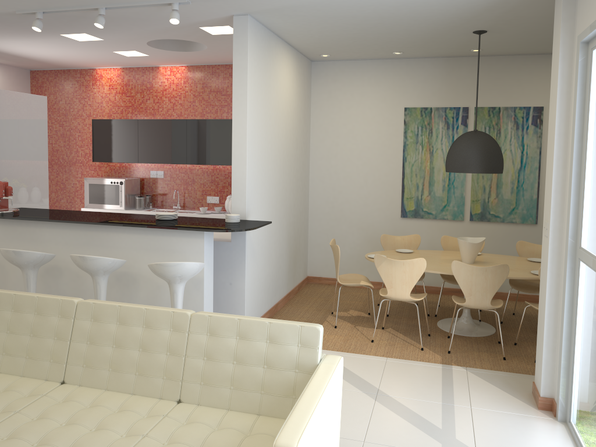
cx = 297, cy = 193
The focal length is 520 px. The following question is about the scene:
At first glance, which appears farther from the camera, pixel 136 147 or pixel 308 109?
pixel 136 147

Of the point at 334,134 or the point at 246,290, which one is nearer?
the point at 246,290

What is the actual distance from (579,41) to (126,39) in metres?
4.83

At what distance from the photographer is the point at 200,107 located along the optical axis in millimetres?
7818

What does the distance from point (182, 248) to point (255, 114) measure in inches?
60.9

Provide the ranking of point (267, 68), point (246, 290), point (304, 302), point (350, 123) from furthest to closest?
point (350, 123)
point (304, 302)
point (267, 68)
point (246, 290)

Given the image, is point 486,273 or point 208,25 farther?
point 208,25

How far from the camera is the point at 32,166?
6156mm

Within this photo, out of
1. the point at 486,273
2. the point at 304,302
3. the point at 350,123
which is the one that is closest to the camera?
the point at 486,273

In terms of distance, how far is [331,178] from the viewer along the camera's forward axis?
7.35m

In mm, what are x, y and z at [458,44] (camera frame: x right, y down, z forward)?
(1900, -1754, 6082)

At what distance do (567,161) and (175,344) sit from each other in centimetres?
294

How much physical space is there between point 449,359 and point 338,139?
350 centimetres

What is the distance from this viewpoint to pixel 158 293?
4675 mm

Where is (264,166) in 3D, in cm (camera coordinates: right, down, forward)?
(-36, -29, 553)

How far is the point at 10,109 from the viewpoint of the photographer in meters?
5.81

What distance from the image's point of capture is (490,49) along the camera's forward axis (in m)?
6.31

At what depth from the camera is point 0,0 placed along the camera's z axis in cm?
463

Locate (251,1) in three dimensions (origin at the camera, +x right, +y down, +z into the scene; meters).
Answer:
(-0.41, -1.68, 4.52)

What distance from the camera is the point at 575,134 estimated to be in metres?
3.52

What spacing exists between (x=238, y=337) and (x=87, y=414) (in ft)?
2.93

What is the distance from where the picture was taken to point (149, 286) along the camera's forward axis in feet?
15.4

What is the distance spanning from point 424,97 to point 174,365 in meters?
5.17
